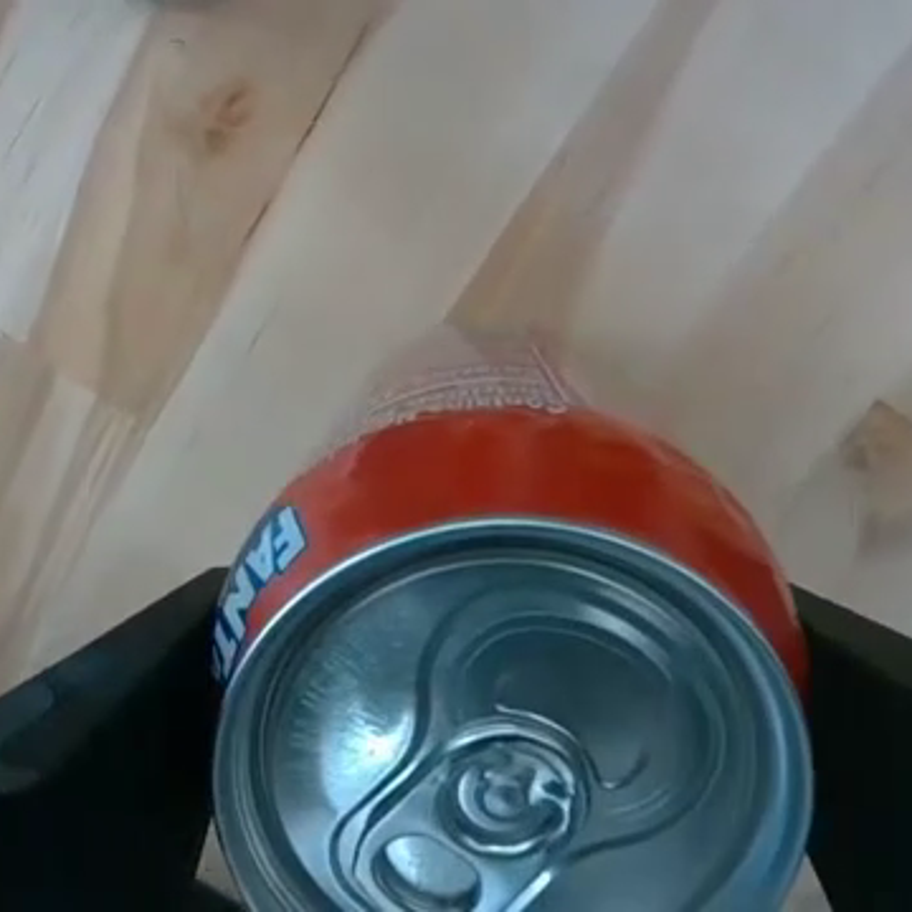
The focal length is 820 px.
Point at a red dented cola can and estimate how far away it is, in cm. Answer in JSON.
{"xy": [513, 649], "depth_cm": 7.4}
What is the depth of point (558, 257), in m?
0.19
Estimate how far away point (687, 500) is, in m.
0.08
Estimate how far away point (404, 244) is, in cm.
18.8
